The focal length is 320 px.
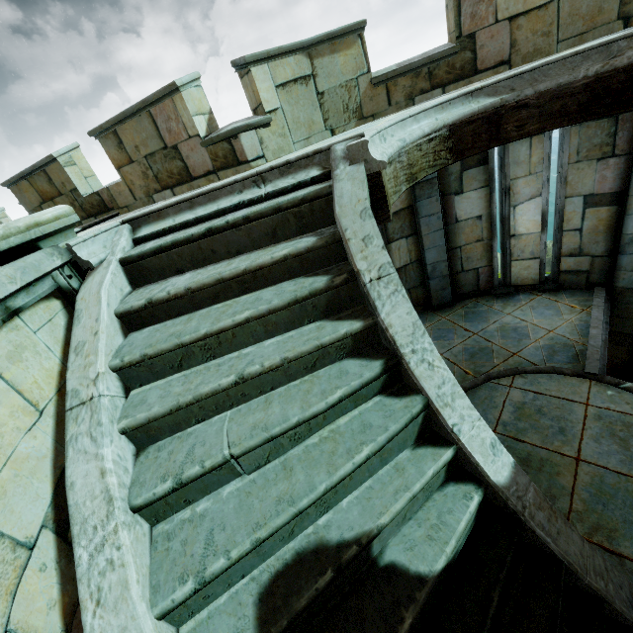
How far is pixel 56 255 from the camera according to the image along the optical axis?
8.68ft

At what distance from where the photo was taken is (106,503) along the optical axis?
73.6 inches

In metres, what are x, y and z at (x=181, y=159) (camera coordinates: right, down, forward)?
(-2.35, -2.73, 5.50)

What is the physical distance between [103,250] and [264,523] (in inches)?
106

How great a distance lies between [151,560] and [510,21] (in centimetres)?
809

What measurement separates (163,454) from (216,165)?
4747mm

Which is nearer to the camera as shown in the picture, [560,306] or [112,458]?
[112,458]

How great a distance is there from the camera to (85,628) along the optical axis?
1.59 meters

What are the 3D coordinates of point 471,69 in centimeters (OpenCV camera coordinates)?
(270, -431, 553)

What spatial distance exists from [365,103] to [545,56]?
294 centimetres

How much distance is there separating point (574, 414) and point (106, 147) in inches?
359

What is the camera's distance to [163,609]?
1680mm

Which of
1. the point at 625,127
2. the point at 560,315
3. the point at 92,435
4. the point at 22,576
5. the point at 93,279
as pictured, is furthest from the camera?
the point at 560,315

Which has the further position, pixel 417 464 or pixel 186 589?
pixel 417 464

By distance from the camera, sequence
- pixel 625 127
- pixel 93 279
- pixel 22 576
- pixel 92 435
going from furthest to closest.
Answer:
pixel 625 127, pixel 93 279, pixel 92 435, pixel 22 576

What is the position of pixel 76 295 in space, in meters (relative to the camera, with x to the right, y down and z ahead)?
(-2.10, -0.19, 2.77)

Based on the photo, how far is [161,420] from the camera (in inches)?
89.1

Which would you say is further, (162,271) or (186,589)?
(162,271)

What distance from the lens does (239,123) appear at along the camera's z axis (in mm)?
5039

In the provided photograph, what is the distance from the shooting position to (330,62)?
531 cm

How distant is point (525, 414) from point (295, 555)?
180 inches

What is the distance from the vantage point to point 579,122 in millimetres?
3445

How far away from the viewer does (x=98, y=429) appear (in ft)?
6.84
